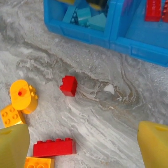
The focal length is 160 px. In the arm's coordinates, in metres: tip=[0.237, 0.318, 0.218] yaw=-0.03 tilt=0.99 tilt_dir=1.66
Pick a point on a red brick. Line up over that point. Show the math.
Red brick: at (68, 85)
Where the gripper would land: (105, 151)
Gap right in the image ~ -0.056 m
Gap up in the image ~ 0.108 m
Image right, in the arm's axes = (cos(yaw), sin(yaw)) = (cos(-0.03), sin(-0.03)) = (1.000, -0.030)
Image up, in the arm's axes = (-sin(yaw), cos(yaw)) = (0.030, 1.000)
Move = gap right * image right + gap up * image up = -0.056 * (1.000, -0.030) + 0.108 * (0.030, 1.000) = (-0.053, 0.110) m
Goal = tip + move = (0.237, 0.318) + (-0.053, 0.110) = (0.184, 0.428) m
Distance to move = sqrt((-0.053)**2 + 0.110**2) = 0.122 m
Lined up before the move (within 0.02 m)? 0.122 >= 0.02, so no
